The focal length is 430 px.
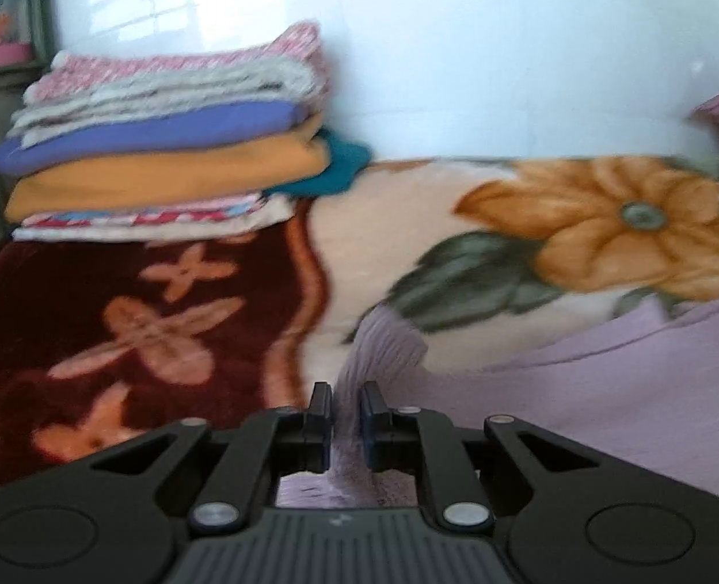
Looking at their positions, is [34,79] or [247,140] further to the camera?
[34,79]

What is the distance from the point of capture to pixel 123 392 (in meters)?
0.260

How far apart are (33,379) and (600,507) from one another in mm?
356

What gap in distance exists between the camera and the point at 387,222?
0.492m

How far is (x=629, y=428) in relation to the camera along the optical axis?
19.5 centimetres

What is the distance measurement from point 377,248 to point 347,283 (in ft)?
0.225

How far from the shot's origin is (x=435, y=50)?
65.0cm

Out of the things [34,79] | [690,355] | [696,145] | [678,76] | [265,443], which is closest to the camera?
[265,443]

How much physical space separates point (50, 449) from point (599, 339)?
14.77 inches

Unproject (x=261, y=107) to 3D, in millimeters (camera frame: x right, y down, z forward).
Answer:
(-114, -217, 461)

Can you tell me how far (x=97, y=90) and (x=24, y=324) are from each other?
327 mm

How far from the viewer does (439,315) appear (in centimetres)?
34.6

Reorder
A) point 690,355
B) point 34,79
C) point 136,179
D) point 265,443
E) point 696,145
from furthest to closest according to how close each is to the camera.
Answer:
1. point 696,145
2. point 34,79
3. point 136,179
4. point 690,355
5. point 265,443

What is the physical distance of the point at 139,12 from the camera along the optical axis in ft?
1.835

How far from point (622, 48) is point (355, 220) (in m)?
0.690

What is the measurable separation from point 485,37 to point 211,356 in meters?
0.688

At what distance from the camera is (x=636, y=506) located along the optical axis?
5.4 cm

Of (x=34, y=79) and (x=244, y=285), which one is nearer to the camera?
(x=244, y=285)

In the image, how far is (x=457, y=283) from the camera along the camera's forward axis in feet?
1.314

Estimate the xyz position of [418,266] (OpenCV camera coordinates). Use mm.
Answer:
(60, -26, 431)

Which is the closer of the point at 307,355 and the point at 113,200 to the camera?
the point at 307,355

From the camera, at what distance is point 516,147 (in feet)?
2.473

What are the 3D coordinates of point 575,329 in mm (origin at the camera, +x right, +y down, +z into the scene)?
(161, 28, 289)
